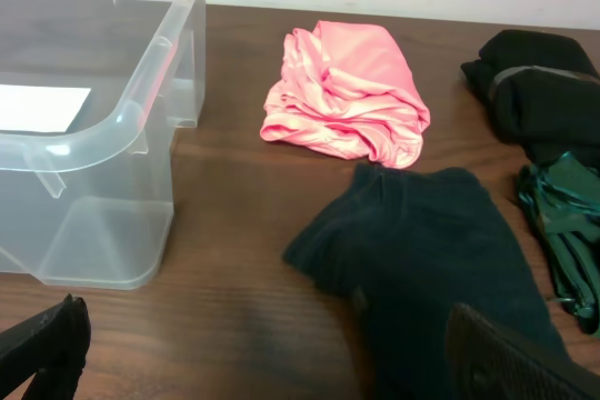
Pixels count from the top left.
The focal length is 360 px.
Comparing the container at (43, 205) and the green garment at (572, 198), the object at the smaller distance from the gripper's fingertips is the container.
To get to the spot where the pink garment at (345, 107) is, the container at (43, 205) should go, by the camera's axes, 16.7 centimeters right, 8.4 centimeters up and 16.7 centimeters forward.
